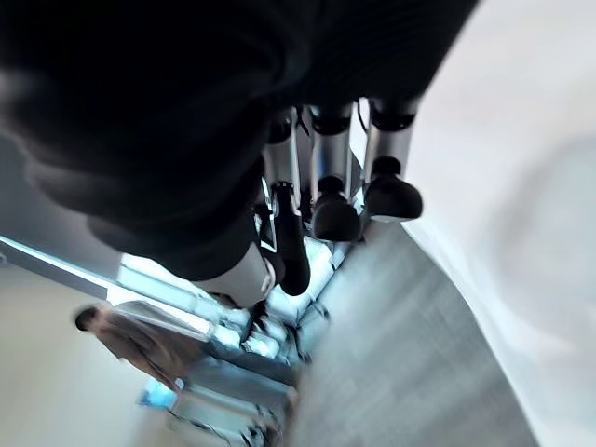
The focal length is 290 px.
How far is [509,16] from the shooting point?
0.943 feet

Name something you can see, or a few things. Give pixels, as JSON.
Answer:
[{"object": "quilt", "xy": [521, 233]}, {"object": "person", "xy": [121, 334]}]

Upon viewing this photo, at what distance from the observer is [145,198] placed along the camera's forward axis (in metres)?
0.065

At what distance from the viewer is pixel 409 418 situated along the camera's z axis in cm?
113.1

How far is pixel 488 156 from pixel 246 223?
28.7 cm

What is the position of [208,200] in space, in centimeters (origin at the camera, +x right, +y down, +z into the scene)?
(-1.8, -0.9, 7.2)

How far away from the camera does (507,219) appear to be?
25.0 cm

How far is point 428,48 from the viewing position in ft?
0.241

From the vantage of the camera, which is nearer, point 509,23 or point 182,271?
point 182,271

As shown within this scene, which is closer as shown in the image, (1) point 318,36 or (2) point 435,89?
(1) point 318,36

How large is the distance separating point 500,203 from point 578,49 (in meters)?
0.132

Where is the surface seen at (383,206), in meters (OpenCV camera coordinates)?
(0.047, -0.015, 0.139)

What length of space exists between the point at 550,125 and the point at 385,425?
4.393 ft

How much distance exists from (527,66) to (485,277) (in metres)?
0.195

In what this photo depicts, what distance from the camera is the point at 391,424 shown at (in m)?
1.197

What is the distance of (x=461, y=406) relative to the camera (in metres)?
0.958

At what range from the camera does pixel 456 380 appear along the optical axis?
100.8 centimetres

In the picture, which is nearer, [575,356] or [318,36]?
[318,36]
